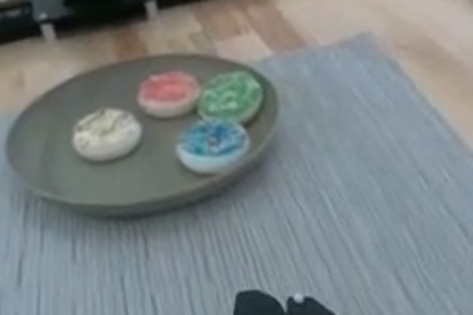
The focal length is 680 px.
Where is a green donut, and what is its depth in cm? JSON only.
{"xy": [232, 91], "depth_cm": 50.3}
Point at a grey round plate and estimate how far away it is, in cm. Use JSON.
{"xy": [139, 185], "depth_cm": 45.7}
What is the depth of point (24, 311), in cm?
38.1
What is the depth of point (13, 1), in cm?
72.7
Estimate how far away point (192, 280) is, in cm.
38.5
